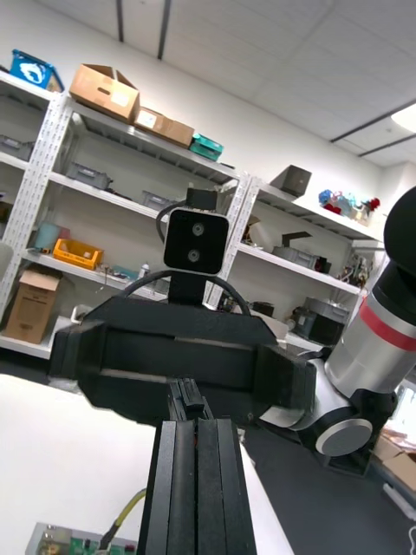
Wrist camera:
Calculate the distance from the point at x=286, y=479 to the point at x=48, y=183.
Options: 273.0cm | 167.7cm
273.0cm
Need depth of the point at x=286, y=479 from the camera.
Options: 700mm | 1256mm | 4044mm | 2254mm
2254mm
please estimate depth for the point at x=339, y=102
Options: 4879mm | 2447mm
2447mm
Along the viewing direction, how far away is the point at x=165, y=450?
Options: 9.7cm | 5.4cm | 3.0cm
9.7cm
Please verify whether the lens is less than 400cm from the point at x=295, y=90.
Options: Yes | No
Yes
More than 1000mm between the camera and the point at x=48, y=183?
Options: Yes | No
Yes
